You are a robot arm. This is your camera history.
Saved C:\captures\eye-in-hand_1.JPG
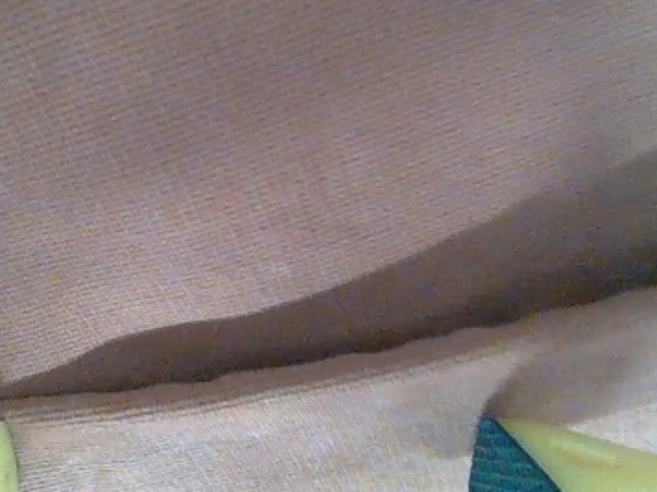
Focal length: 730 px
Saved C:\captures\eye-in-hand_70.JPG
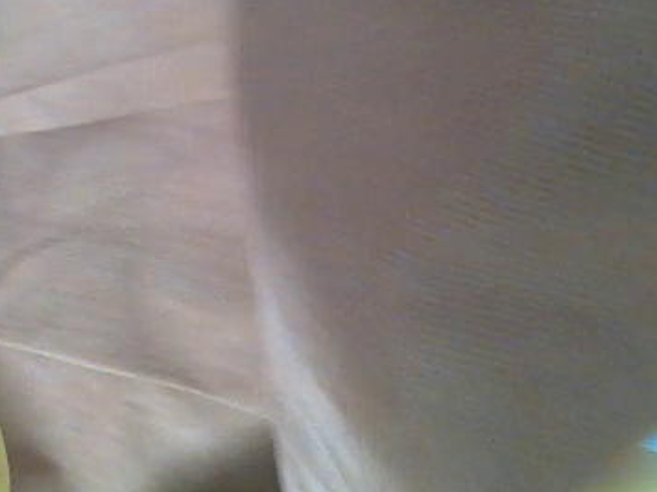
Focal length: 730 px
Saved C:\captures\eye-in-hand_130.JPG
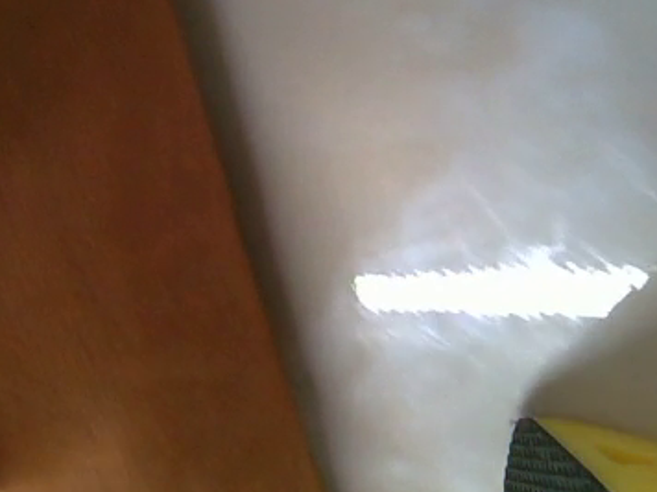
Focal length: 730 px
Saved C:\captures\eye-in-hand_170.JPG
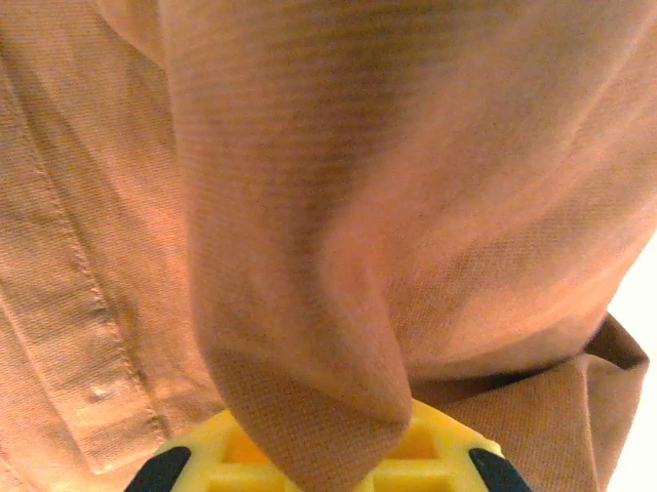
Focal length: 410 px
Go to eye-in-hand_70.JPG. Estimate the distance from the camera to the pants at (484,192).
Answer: It's about 158 mm away.
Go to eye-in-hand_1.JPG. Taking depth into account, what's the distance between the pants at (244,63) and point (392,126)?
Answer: About 18 mm.
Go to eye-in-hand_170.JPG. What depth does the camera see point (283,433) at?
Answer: 61 mm from the camera.
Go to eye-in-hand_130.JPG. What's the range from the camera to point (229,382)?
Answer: Somewhere near 105 mm.
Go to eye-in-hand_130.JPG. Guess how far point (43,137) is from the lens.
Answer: Somewhere near 86 mm.
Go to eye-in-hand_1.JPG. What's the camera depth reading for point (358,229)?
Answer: 86 mm, roughly.
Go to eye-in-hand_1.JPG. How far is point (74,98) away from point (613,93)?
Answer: About 58 mm, straight-line.
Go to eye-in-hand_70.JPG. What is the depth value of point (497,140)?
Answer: Looks like 161 mm.
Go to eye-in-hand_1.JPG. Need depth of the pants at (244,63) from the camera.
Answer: Roughly 71 mm from the viewpoint.
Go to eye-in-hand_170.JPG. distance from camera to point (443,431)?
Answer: It's roughly 68 mm from the lens.
